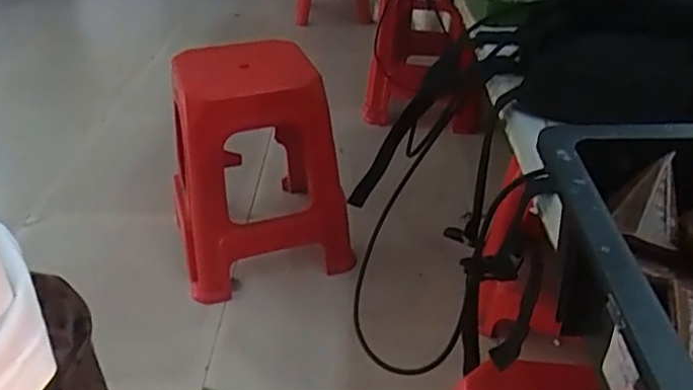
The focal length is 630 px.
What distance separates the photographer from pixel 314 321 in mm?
1302

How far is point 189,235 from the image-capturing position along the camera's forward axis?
4.522 feet

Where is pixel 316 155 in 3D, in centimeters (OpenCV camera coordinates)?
(-6.7, -8.8, 139.1)

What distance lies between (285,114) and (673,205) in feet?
3.287

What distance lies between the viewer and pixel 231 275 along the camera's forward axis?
1.420m

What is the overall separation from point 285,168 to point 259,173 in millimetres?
69

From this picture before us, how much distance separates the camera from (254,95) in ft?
4.056

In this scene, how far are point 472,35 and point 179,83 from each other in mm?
652

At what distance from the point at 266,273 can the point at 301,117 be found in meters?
0.375

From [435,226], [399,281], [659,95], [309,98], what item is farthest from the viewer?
[435,226]

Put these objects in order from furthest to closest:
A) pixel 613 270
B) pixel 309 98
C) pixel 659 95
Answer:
pixel 309 98, pixel 659 95, pixel 613 270

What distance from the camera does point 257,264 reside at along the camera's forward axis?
142.9 centimetres

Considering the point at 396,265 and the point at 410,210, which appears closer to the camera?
the point at 396,265

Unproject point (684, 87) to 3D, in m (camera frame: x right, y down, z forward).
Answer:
(0.312, -0.099, 0.571)

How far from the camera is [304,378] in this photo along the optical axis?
123.3 centimetres

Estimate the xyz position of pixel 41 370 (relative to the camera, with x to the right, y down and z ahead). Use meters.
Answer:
(-0.140, 0.080, 0.291)

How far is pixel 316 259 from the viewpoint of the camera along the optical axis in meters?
1.423

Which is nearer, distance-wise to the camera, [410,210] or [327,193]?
[327,193]

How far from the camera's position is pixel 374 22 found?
2704 mm

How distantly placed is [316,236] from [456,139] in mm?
705

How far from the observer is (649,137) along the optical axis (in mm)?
361

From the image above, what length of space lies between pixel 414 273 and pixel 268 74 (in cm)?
56.2

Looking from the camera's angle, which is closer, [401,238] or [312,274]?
[312,274]
